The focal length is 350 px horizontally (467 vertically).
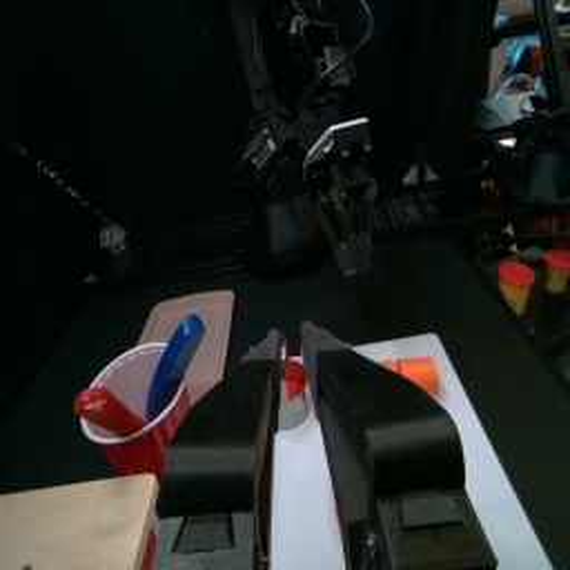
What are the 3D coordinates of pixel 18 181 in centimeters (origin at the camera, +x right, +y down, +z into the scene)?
(-41.7, -12.5, 54.0)

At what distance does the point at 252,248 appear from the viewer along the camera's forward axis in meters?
0.640

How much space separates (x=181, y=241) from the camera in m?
0.743

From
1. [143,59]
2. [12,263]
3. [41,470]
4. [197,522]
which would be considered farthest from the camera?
[143,59]

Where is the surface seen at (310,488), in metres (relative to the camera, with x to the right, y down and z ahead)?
(0.024, 0.145, 0.333)

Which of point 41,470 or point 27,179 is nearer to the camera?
point 41,470

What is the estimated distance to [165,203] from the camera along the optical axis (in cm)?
76.4

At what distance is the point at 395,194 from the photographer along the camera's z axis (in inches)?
28.58

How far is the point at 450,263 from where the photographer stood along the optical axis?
21.40 inches

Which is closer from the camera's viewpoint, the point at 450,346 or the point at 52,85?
the point at 450,346

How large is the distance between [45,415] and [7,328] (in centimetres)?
12.6

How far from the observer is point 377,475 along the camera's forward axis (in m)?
0.071

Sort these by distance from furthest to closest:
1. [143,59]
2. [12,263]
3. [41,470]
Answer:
[143,59], [12,263], [41,470]

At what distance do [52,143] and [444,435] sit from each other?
74.0cm

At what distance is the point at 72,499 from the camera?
9.35 inches

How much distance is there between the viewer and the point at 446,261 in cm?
55.0

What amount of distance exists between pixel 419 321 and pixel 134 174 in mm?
607

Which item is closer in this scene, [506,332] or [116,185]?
[506,332]

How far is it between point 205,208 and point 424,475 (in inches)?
29.35

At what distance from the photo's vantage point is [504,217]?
0.603m

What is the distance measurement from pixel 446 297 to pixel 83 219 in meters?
0.673

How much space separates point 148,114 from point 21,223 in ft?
0.904

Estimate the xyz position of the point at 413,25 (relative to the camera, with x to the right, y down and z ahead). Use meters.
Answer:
(0.232, -0.359, 0.631)
